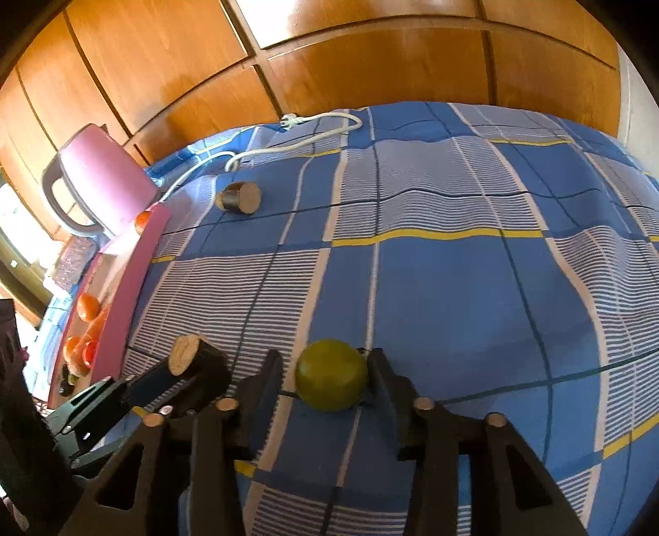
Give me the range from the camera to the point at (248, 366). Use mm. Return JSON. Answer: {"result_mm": 139}
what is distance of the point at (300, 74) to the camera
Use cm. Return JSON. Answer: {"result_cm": 31.1}
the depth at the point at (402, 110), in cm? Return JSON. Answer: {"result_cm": 28.9}
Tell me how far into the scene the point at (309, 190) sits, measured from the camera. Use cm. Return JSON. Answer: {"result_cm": 23.3}
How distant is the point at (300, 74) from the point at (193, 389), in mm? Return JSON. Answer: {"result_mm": 458}
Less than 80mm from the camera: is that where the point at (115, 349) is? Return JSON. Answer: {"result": false}
